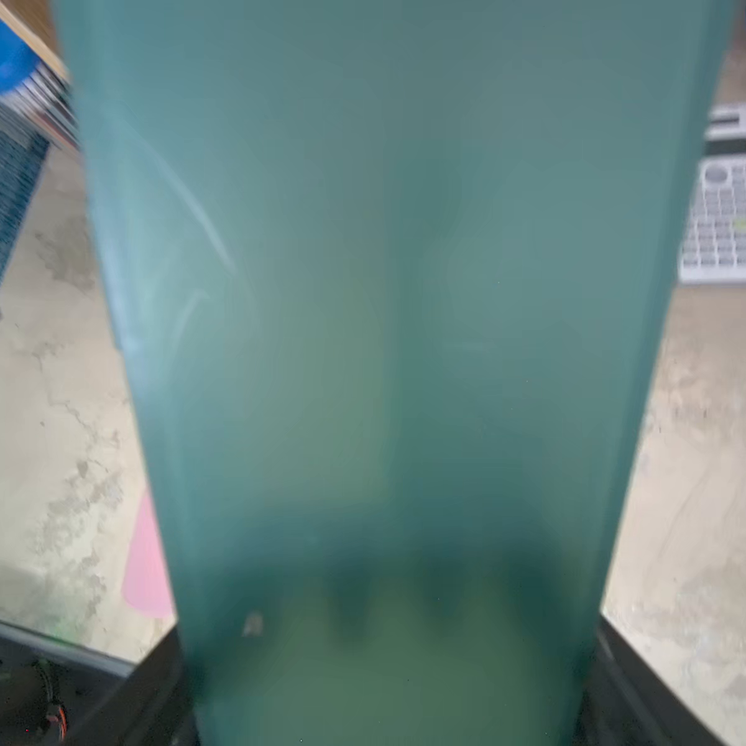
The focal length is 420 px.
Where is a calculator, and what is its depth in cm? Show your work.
Location: (728, 247)
Edge pixels: (727, 105), (727, 283)
Span in the image = 283 - 105 = 178 px
True span ≈ 17.3 cm
Distance from the camera = focal length · true span / span in the image = 420 · 17.3 / 178 = 40.8 cm
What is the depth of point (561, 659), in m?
0.068
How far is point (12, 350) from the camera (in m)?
0.550
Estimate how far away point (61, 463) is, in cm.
49.2
